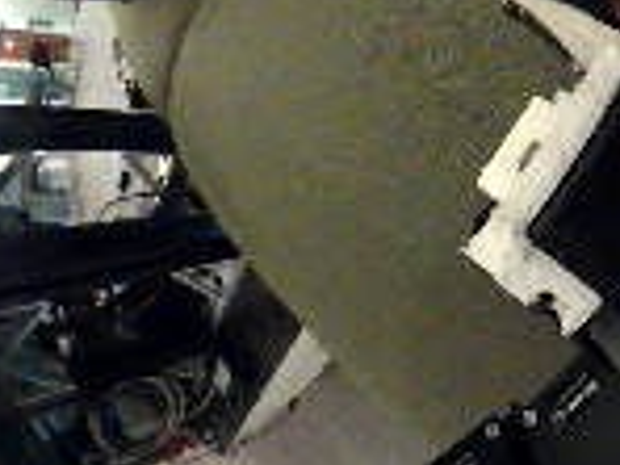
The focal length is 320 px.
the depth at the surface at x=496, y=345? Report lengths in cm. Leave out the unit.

12.2

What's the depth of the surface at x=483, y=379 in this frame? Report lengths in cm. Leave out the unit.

13.0

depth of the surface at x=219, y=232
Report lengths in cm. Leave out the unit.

38.2

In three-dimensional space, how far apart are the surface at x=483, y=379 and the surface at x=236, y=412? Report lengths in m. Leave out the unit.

0.574

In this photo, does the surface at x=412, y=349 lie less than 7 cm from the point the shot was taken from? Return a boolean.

false

